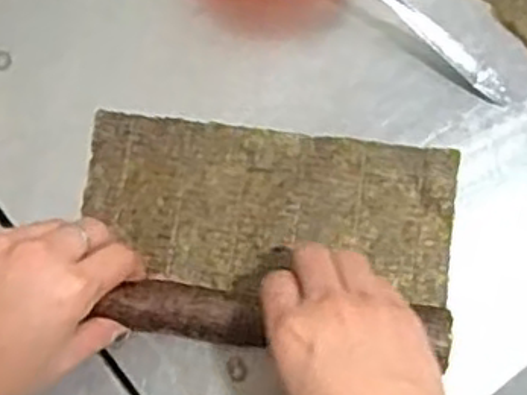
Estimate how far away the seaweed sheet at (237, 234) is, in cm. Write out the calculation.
Endpoints: (81, 212), (449, 250)
Physical size ≈ 19.7 cm
Apparent size = √((449 − 81)² + (250 − 212)²) = 370 px
Focal length ≈ 880 px
Depth = focal length × physical size / apparent size = 880 × 19.7 / 370 = 46.9 cm
